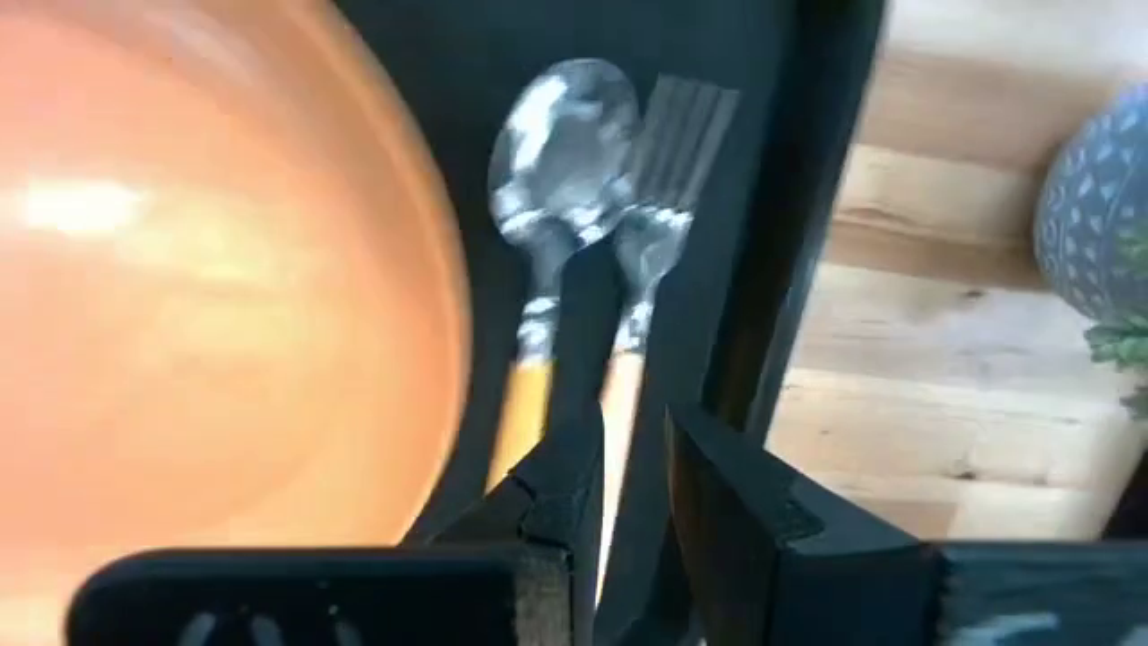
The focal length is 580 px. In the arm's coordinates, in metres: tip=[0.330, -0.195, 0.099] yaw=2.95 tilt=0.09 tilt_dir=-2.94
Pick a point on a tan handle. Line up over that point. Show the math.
Tan handle: at (528, 386)
Going straight down, the gripper lands at: (592, 287)
Offset right in the image ≈ -0.023 m
Offset up in the image ≈ -0.034 m
Image right, in the arm's axes = (cos(yaw), sin(yaw)) = (cos(2.95), sin(2.95)) = (-0.982, 0.190)
Image up, in the arm's axes = (-sin(yaw), cos(yaw)) = (-0.190, -0.982)
Move = offset right · image right + offset up · image up = -0.023 · (-0.982, 0.190) + (-0.034) · (-0.190, -0.982) = (0.029, 0.029) m
Target = tip + move = (0.330, -0.195) + (0.029, 0.029) = (0.359, -0.166) m
Distance to move = √(0.029² + 0.029²) = 0.041 m
Lined up already (within 0.02 m)? 0.041 ≥ 0.02, so no
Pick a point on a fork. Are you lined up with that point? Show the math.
Fork: at (691, 106)
Going straight down, the gripper lands at: (592, 287)
Offset right in the image ≈ 0.032 m
Offset up in the image ≈ 0.058 m
Image right, in the arm's axes = (cos(yaw), sin(yaw)) = (cos(2.95), sin(2.95)) = (-0.982, 0.190)
Image up, in the arm's axes = (-sin(yaw), cos(yaw)) = (-0.190, -0.982)
Move = offset right · image right + offset up · image up = 0.032 · (-0.982, 0.190) + 0.058 · (-0.190, -0.982) = (-0.042, -0.051) m
Target = tip + move = (0.330, -0.195) + (-0.042, -0.051) = (0.288, -0.246) m
Distance to move = √((-0.042)² + (-0.051)²) = 0.066 m
Lined up (within 0.02 m)? 0.066 ≥ 0.02, so no
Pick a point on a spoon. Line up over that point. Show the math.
Spoon: at (560, 187)
Going straight down, the gripper lands at: (592, 287)
Offset right in the image ≈ -0.011 m
Offset up in the image ≈ 0.035 m
Image right, in the arm's axes = (cos(yaw), sin(yaw)) = (cos(2.95), sin(2.95)) = (-0.982, 0.190)
Image up, in the arm's axes = (-sin(yaw), cos(yaw)) = (-0.190, -0.982)
Move = offset right · image right + offset up · image up = -0.011 · (-0.982, 0.190) + 0.035 · (-0.190, -0.982) = (0.004, -0.036) m
Target = tip + move = (0.330, -0.195) + (0.004, -0.036) = (0.334, -0.231) m
Distance to move = √(0.004² + (-0.036)²) = 0.036 m
Lined up already (within 0.02 m)? 0.036 ≥ 0.02, so no
